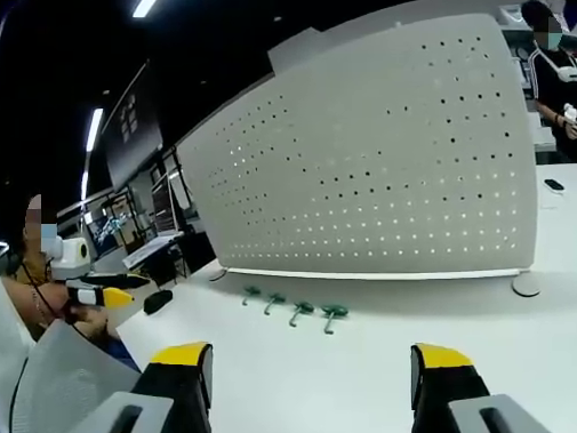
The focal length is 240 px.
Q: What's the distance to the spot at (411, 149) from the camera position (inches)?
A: about 11.0 in
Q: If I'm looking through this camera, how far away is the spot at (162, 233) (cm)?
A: about 103.8 cm
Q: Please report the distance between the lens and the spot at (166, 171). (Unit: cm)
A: about 90.5 cm
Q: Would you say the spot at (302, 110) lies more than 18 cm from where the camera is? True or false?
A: true
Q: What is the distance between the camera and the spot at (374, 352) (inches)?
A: about 9.3 in
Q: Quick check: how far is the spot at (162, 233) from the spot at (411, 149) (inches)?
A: about 42.7 in
